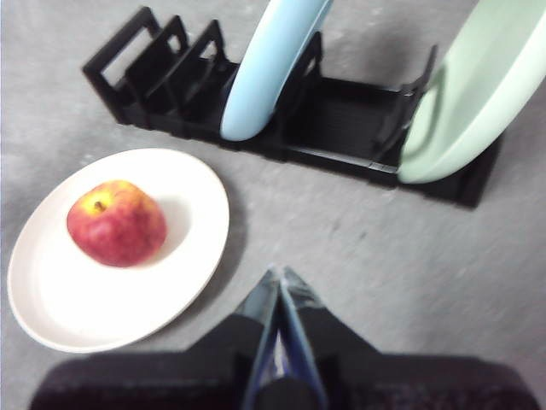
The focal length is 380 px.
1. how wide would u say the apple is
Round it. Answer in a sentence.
The span of the apple from edge to edge is 0.07m.
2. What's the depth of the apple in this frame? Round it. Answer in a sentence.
The distance between the lens and the apple is 0.30m.
